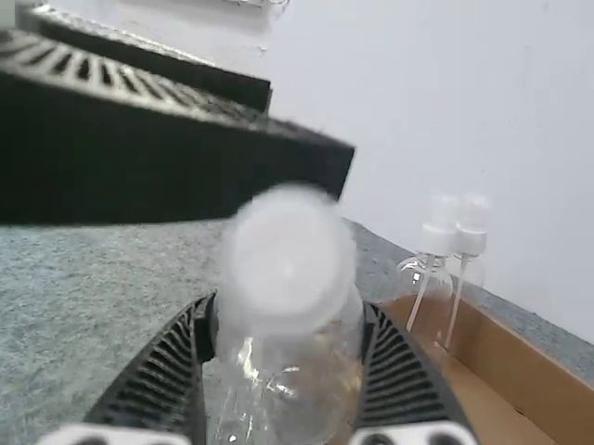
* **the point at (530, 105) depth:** 0.442 m
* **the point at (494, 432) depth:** 0.303 m
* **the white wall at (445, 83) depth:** 0.501 m
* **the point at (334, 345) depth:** 0.111 m
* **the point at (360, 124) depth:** 0.591 m
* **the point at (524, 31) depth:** 0.433 m
